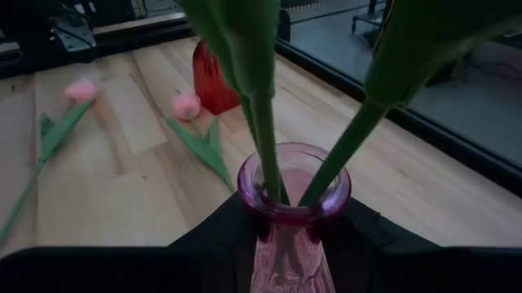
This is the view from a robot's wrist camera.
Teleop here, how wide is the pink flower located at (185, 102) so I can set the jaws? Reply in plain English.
To fit around the pink flower located at (185, 102), the fingers should spread 3.4 centimeters.
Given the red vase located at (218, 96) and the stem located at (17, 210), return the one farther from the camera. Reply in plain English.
Of the red vase located at (218, 96) and the stem located at (17, 210), the one sitting further away is the red vase.
